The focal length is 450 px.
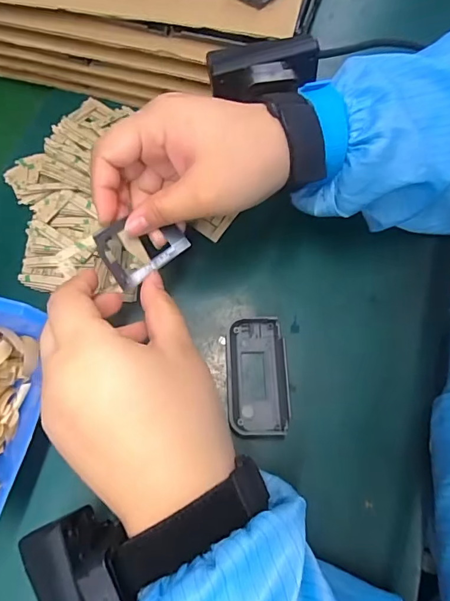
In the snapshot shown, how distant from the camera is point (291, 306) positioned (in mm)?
322

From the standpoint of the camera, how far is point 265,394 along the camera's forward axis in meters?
0.298

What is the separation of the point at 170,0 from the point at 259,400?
298mm

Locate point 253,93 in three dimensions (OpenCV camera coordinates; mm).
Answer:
(17, -127, 275)

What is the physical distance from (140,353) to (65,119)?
0.825 ft

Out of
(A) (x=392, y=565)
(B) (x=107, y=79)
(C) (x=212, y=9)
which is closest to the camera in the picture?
(A) (x=392, y=565)

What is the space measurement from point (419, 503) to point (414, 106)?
241 mm

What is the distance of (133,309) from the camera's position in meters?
0.320

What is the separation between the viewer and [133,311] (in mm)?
318

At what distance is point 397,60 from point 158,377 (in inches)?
9.76

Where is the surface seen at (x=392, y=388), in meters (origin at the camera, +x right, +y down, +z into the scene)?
(0.109, 0.058, 0.306)

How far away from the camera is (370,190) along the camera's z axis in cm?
27.5

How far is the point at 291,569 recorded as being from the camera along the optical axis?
18.5 centimetres

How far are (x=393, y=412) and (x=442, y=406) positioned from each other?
0.045 meters

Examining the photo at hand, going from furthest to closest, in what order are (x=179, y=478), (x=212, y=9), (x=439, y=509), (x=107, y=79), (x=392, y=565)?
(x=107, y=79)
(x=212, y=9)
(x=392, y=565)
(x=439, y=509)
(x=179, y=478)

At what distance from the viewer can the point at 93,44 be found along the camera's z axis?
342 millimetres

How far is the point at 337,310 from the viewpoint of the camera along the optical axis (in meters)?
0.323

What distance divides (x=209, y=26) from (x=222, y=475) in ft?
0.986

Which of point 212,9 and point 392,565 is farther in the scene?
point 212,9

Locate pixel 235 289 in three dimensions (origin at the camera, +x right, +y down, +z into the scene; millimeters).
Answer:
(7, -8, 327)

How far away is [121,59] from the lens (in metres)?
0.346

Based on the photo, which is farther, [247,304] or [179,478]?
[247,304]

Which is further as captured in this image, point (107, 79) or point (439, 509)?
point (107, 79)
